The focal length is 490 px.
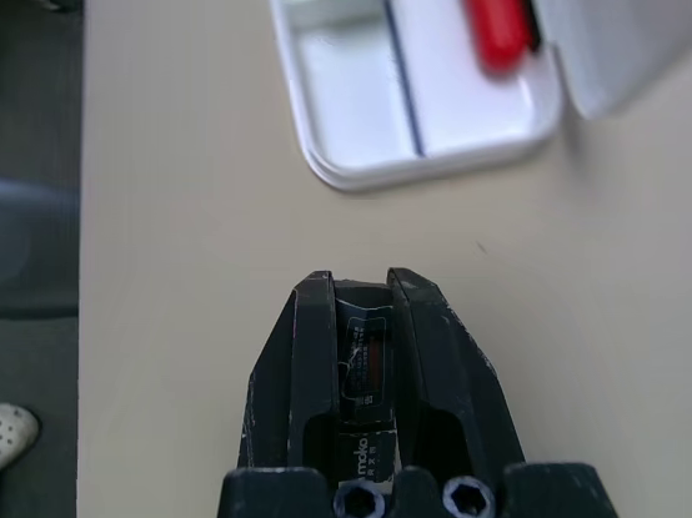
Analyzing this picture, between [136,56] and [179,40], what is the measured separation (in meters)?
0.016

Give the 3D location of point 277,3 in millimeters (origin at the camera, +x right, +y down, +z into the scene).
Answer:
(-25, -93, 178)

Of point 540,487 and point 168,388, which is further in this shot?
point 168,388

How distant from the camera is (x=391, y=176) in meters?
0.174

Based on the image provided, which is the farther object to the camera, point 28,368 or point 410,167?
point 28,368

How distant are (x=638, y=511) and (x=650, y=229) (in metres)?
0.099

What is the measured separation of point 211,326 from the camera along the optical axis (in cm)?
17.0

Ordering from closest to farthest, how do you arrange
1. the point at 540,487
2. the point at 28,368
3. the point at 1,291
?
1. the point at 540,487
2. the point at 1,291
3. the point at 28,368

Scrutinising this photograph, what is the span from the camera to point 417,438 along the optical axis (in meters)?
0.081

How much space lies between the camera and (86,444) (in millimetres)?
165

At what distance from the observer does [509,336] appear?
0.579 ft

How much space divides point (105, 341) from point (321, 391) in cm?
12.0

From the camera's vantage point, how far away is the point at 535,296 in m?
0.179

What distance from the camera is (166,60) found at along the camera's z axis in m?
0.174

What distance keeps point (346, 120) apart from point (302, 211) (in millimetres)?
36

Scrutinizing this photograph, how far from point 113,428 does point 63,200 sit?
0.223 metres

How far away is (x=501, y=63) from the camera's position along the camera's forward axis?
0.172m

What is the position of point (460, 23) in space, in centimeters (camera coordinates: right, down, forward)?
(4.1, -8.5, 17.9)

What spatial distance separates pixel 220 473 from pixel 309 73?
0.143m

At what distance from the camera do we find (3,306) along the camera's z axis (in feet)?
0.978

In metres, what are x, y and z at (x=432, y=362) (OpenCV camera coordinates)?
(0.014, 0.017, 0.084)

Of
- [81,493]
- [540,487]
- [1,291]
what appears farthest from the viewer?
[1,291]
